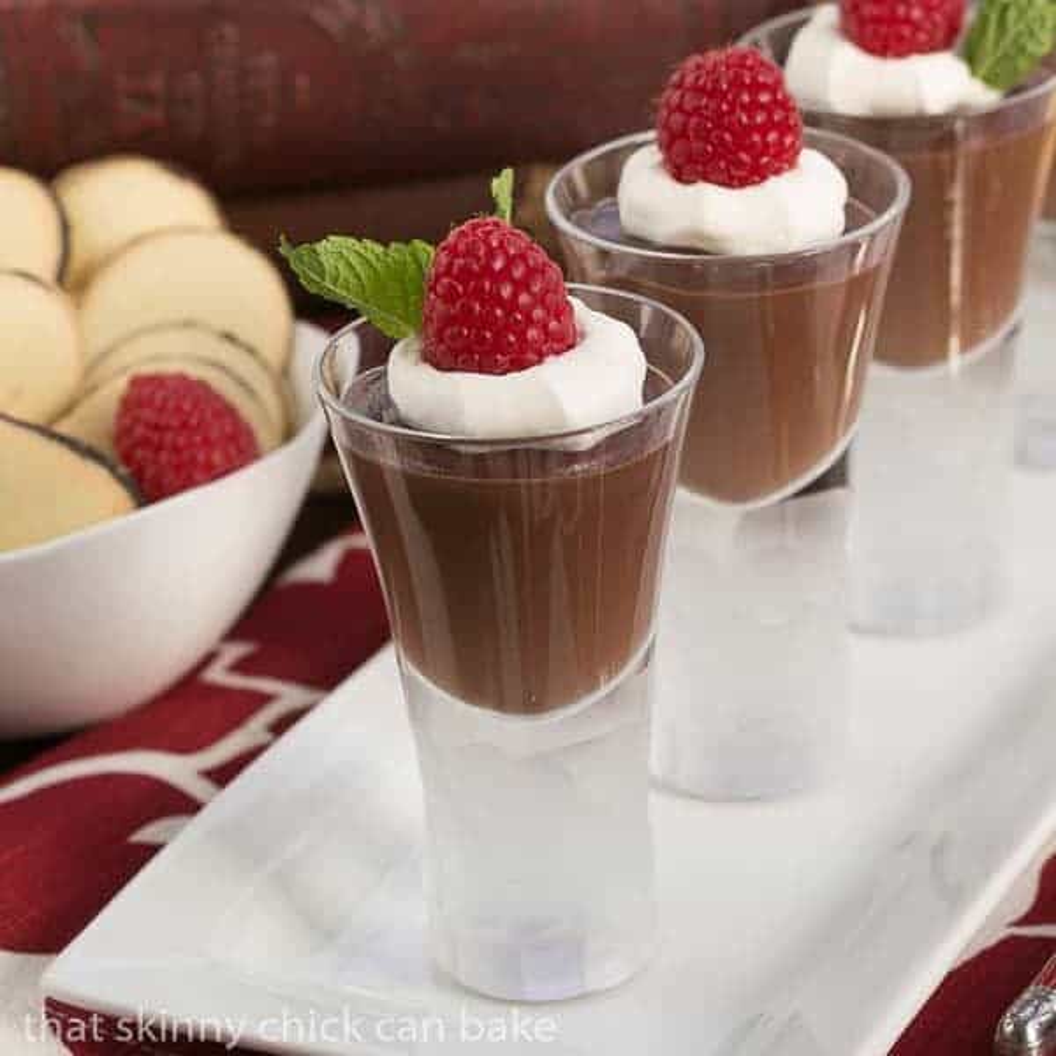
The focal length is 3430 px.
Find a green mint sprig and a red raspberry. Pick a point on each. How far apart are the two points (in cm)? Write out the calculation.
Green mint sprig: at (379, 270), depth: about 48.7 cm
Red raspberry: at (495, 301), depth: about 46.8 cm
Gap in the image plane: about 1.8 cm
Depth gap = 48.7 - 46.8 = 1.9 cm
Straight-line distance = sqrt(gap in the image plane^2 + depth gap^2) = sqrt(1.8^2 + 1.9^2) = 2.6 cm
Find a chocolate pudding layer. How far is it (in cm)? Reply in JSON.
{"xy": [518, 553], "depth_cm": 47.5}
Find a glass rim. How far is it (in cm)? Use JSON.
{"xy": [516, 440], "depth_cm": 46.3}
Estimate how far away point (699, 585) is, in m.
0.561
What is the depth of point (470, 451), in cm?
46.5
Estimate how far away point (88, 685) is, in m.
0.592
